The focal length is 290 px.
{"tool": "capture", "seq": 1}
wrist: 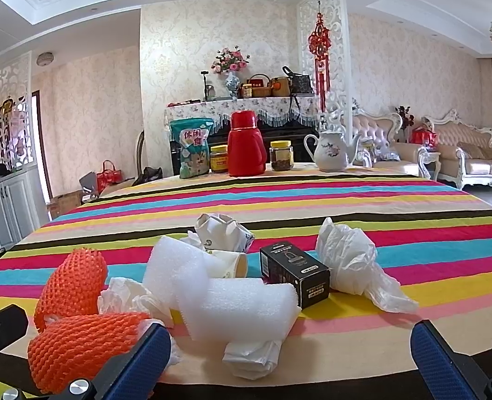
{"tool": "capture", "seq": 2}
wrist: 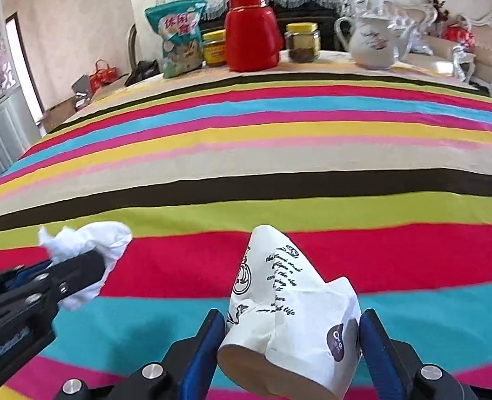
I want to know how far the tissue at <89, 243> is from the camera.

15.0 centimetres

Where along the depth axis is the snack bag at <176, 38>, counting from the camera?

70.2 centimetres

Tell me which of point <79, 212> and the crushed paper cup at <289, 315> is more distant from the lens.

Point <79, 212>

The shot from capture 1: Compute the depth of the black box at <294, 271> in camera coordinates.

27.8 centimetres

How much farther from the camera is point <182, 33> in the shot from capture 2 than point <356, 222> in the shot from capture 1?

20.4 centimetres

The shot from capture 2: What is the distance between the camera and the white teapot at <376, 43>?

56.3 centimetres

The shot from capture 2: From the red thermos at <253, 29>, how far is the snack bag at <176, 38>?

23.1 centimetres

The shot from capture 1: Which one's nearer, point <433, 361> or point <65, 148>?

Point <433, 361>

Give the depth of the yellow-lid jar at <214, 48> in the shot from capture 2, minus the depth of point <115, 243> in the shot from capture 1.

18.8 centimetres

